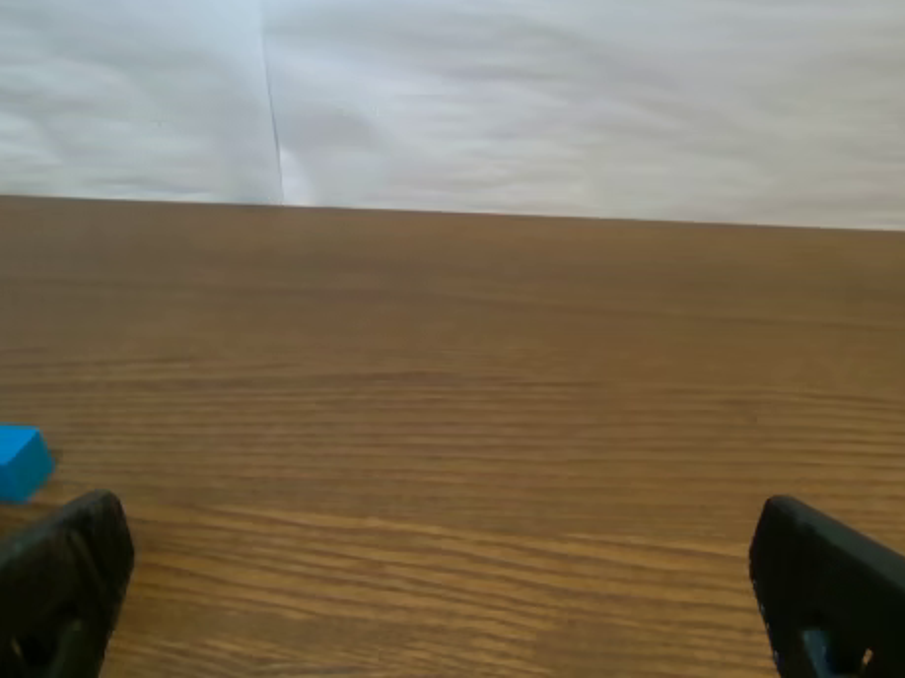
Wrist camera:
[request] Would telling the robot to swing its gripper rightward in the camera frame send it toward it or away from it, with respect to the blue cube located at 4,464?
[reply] away from it
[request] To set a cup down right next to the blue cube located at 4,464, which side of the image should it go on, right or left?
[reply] left
